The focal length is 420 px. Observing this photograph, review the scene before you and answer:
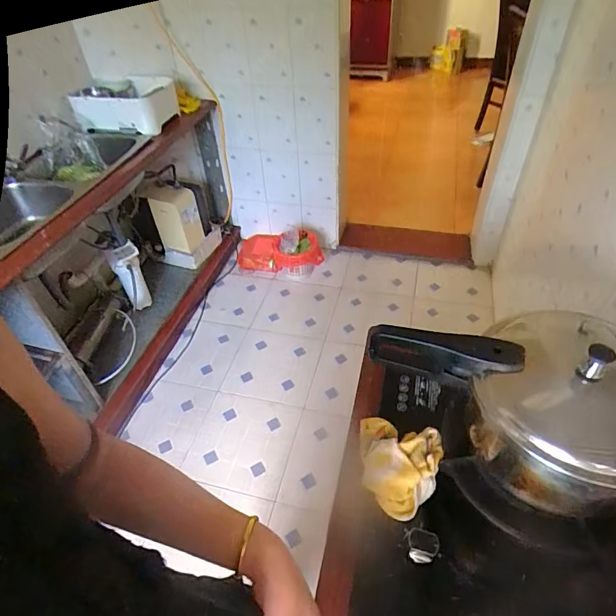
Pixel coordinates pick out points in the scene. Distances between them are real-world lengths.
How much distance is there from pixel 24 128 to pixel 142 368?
955mm

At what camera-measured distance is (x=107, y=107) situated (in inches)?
60.06

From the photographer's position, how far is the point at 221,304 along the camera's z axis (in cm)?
207.6

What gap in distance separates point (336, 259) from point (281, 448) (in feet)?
3.520

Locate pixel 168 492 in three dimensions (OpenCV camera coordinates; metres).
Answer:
(-0.145, 0.192, 0.435)

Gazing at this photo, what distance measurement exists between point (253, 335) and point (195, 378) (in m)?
0.316

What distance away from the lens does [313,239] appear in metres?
2.109

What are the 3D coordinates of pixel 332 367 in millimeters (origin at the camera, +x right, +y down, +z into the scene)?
(100, 247, 1732)

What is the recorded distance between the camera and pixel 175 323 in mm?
1912

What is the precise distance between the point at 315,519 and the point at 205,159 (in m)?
1.629

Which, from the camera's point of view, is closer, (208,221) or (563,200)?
(563,200)

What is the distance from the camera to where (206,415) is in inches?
63.49

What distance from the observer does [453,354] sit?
514 millimetres

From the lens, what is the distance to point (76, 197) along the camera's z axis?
140.7cm

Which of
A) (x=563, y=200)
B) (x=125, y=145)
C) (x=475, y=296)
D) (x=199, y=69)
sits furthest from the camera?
(x=475, y=296)

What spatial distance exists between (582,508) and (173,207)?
5.674ft

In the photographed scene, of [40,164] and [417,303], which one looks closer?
[40,164]

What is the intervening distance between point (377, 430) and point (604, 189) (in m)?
0.813

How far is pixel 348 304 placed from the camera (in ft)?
6.578

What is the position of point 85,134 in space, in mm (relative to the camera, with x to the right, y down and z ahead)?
(-810, -633, 1519)

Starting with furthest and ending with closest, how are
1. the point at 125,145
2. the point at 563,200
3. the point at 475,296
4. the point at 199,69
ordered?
the point at 475,296
the point at 199,69
the point at 125,145
the point at 563,200

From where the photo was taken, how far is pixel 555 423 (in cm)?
57.0

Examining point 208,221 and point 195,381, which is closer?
point 195,381
